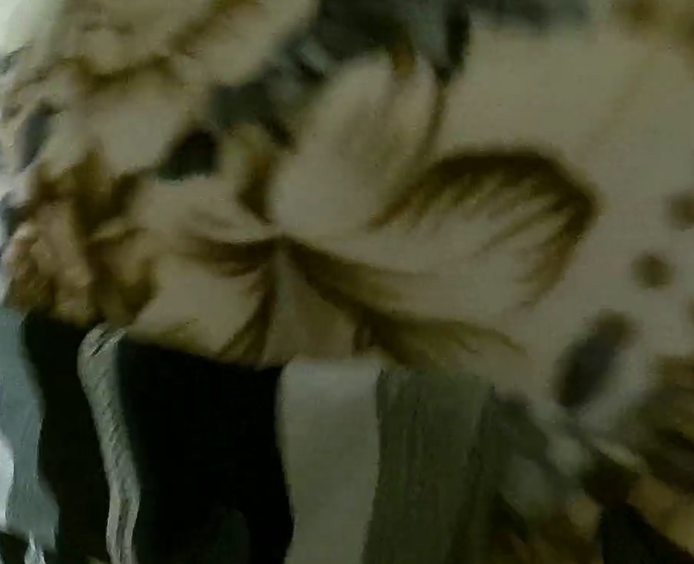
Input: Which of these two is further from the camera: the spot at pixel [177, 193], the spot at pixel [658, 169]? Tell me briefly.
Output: Probably the spot at pixel [177, 193].
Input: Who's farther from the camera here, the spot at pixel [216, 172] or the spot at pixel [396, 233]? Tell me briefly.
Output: The spot at pixel [216, 172], by depth.
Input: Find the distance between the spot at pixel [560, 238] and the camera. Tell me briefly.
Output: 3 inches.
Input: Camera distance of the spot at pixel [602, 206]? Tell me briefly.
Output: Approximately 3 inches.
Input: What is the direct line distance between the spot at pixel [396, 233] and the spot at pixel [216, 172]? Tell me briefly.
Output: My estimate is 2 inches.
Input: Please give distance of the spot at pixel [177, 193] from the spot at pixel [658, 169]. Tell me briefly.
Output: About 4 inches, straight-line.
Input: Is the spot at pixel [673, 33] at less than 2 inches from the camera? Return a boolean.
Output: False
